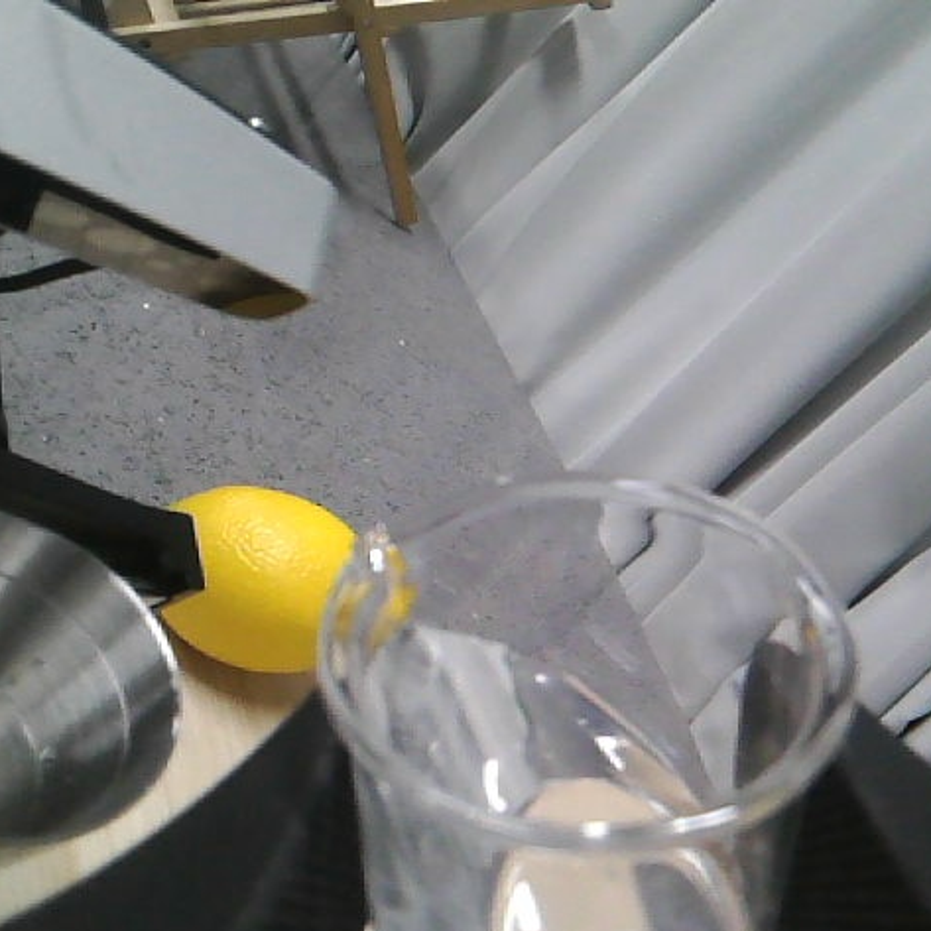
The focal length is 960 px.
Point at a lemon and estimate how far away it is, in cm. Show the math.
Position in the image: (274, 550)
Edge pixels: (219, 658), (273, 491)
Apparent size = sqrt((273 - 219)^2 + (658 - 491)^2) = 176 px
Real size ≈ 6.2 cm
Distance from the camera = focal length * real size / apparent size = 960 * 6.2 / 176 = 33.8 cm
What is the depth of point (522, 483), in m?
0.106
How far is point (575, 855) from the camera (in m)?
0.070
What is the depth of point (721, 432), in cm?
68.9
